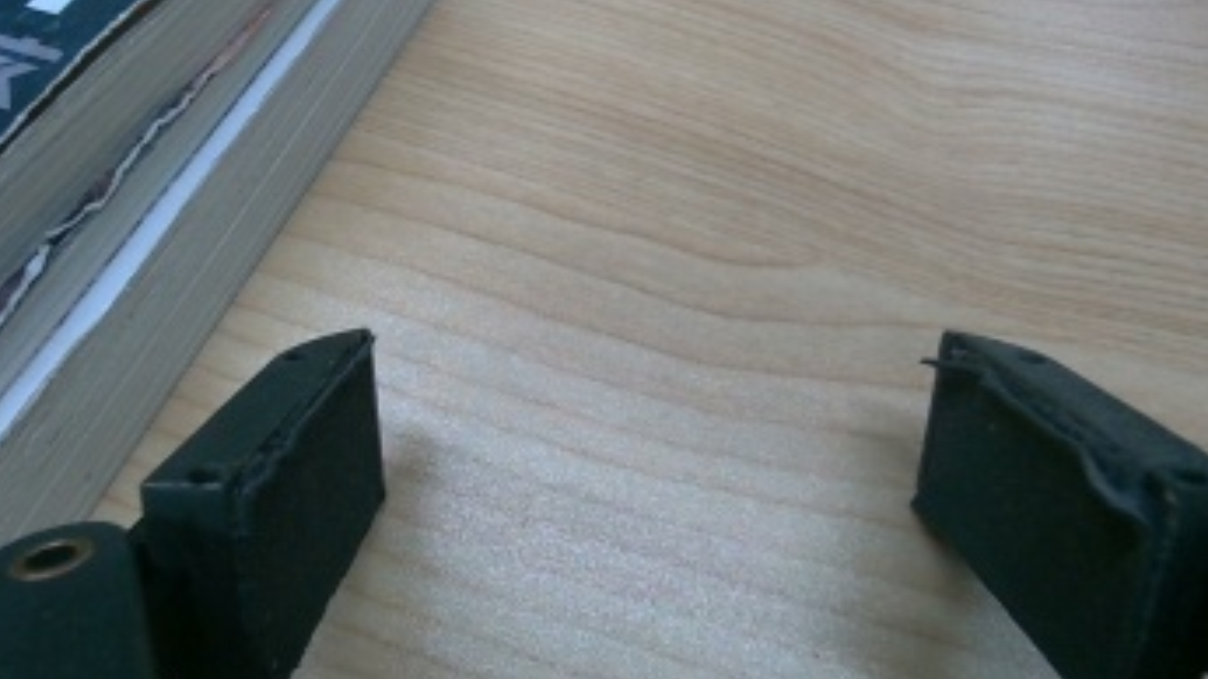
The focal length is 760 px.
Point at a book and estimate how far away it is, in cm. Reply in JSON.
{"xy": [29, 435], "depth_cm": 8.8}
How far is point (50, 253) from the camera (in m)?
0.091
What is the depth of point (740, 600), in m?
0.096
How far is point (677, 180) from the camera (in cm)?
13.0
